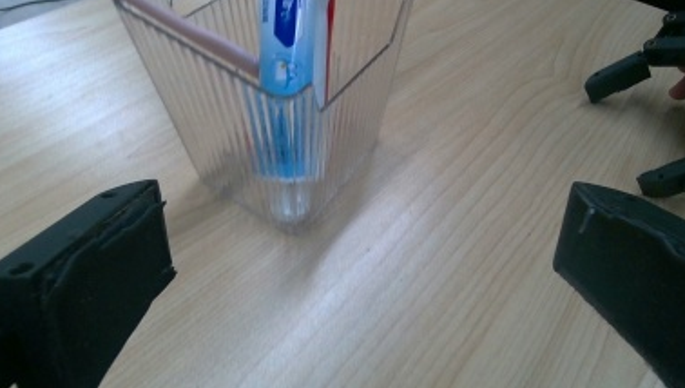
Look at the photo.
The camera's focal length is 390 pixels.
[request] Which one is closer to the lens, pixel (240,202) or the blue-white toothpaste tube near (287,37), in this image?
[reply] the blue-white toothpaste tube near (287,37)
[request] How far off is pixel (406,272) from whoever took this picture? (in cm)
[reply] around 21.9 centimeters
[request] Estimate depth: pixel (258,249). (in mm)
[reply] around 222 millimeters
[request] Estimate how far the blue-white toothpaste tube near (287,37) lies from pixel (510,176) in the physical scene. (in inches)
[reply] around 6.7 inches
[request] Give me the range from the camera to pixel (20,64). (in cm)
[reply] around 30.9 centimeters
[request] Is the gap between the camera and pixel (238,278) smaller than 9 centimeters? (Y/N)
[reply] N
